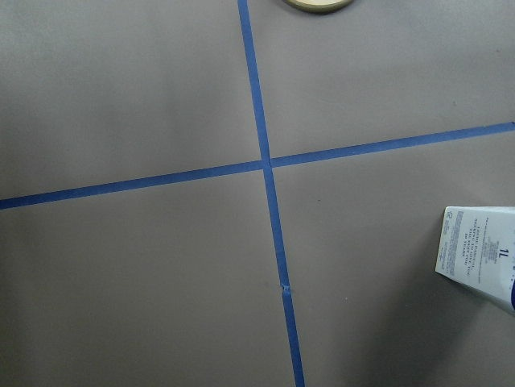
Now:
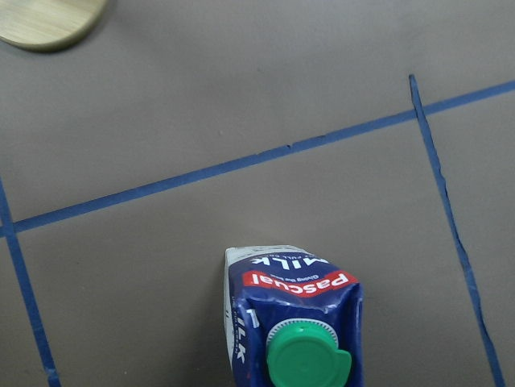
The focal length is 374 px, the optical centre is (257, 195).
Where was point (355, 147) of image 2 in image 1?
out of view
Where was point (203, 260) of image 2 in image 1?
[424, 213]
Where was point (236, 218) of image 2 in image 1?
[458, 181]
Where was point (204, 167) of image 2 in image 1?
[437, 132]
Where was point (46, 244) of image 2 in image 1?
[295, 180]
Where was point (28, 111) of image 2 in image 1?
[294, 64]
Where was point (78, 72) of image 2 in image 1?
[340, 35]
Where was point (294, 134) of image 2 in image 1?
out of view
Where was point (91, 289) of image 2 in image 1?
[327, 223]
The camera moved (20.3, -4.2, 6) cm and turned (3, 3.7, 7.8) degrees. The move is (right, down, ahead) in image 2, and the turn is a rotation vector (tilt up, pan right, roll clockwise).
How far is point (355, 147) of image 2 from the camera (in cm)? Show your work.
Same point in image 1: out of view, so can't triangulate
Estimated depth ≈ 36.0 cm
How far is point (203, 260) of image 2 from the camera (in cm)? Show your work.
Same point in image 1: (424, 213)
Lens distortion: small
With the camera's turn undone = (424, 213) rotated by (-3, -3.7, -7.8) degrees = (398, 211)
Parallax in x = 398 - 203 = 195 px
Pixels from centre = 398 - 257 = 141 px
Depth = (focal length * move right - pixels from centre * move ahead) / parallax = (374 * 20.3 - 141 * 6) / 195 = (7592.2 - 846) / 195 = 6746.2 / 195 = 34.6 cm
